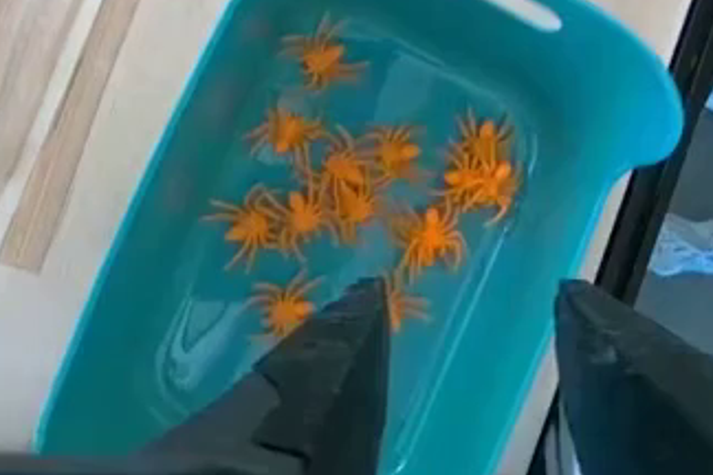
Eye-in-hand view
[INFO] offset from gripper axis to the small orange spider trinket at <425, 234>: 0.6 centimeters left; 5.8 centimeters down
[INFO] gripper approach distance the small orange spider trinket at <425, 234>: 16.6 centimeters
